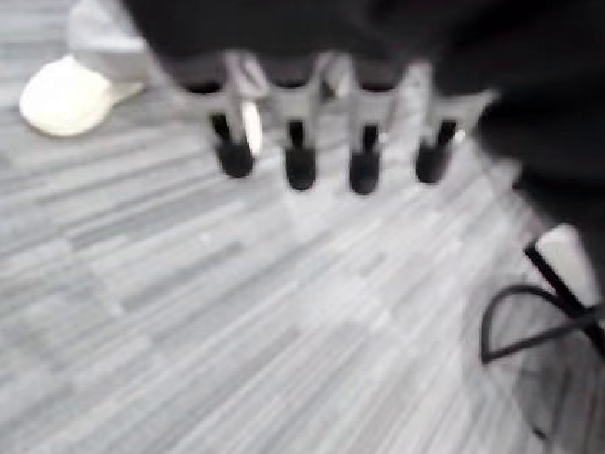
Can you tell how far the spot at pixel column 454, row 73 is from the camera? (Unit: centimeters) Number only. 6
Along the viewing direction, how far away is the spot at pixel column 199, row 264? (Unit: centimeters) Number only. 72
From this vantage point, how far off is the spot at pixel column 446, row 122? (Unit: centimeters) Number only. 13
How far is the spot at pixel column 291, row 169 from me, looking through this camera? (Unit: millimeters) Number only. 167
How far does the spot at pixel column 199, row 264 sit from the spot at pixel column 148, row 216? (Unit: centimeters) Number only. 11
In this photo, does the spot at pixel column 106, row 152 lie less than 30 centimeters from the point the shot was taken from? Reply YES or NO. NO
